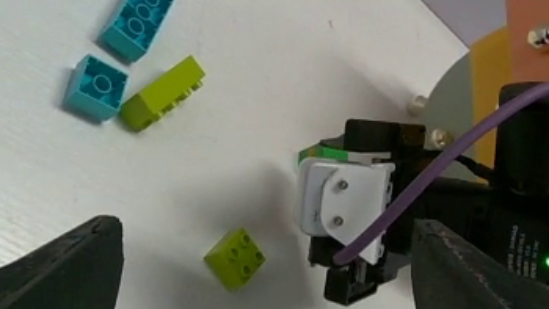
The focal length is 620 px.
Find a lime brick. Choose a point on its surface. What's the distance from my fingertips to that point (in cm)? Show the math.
Where the fingertips would meet: at (264, 232), depth: about 14.9 cm
Lime brick: at (237, 258), depth: about 44.7 cm
Forward = object depth - fingertip depth = 44.7 - 14.9 = 29.8 cm
Right of the fingertips: about -3.0 cm
Down from the fingertips: about 5.2 cm
Total distance = sqrt(forward^2 + right^2 + down^2) = sqrt(29.8^2 + (-3.0)^2 + 5.2^2) = 30.4 cm
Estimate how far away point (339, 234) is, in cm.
33.1
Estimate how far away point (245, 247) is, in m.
0.457
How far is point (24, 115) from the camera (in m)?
0.392
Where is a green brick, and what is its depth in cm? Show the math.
Location: (184, 79)
Edges: (126, 122), (200, 66)
Span in the image = sqrt((200 - 126)^2 + (122 - 66)^2) = 93 px
Real span: about 7.0 cm
Depth = focal length * real span / span in the image = 620 * 7.0 / 93 = 46.7 cm
